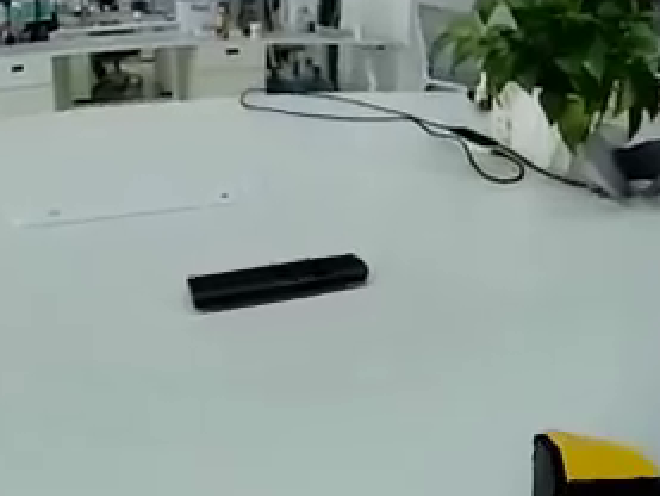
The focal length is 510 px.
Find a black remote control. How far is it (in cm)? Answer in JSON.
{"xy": [275, 282], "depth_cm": 40.5}
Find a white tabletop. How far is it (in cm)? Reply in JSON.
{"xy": [137, 478], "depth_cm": 23.1}
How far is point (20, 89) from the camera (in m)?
2.39
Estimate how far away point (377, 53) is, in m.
3.44
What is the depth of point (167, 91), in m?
3.31
